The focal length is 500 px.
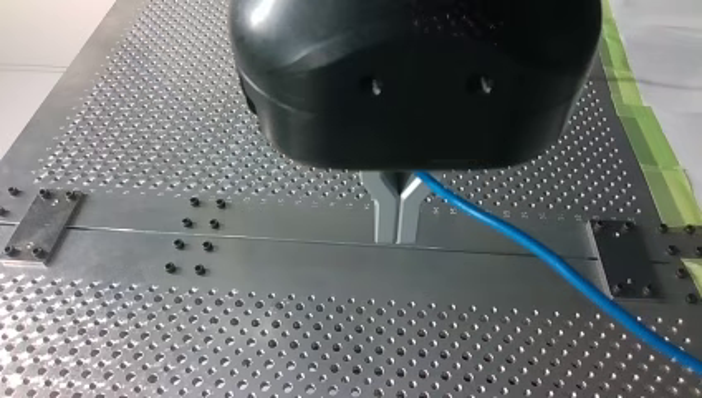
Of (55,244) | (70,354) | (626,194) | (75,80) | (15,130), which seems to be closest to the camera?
(70,354)

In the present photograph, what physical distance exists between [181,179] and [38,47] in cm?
40.4

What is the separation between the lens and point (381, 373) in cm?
45.3

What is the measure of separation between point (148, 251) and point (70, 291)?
3.17 inches

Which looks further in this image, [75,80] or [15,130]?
[75,80]

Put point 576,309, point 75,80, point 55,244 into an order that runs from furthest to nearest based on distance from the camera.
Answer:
point 75,80, point 55,244, point 576,309

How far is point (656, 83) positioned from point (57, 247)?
2.677ft

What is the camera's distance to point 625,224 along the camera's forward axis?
558mm

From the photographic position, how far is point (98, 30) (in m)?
0.805

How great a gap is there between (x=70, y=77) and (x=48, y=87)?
0.106 feet

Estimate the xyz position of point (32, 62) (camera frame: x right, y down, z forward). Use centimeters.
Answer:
(-48.9, -22.9, 75.8)

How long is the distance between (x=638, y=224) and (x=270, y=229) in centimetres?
41.0

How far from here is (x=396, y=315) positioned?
49.0 centimetres

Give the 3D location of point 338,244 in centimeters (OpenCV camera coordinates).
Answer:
(-2.0, 3.2, 54.3)

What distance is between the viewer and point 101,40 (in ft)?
2.581

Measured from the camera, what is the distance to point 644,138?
0.657 meters

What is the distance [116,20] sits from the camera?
2.707 ft

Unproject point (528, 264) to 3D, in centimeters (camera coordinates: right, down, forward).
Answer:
(18.1, 5.2, 53.0)

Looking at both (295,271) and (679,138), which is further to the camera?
(679,138)

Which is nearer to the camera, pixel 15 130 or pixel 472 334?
pixel 472 334

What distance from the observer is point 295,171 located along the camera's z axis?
61.2cm

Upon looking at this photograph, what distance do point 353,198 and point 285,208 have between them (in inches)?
3.12

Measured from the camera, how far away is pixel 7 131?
0.659 m
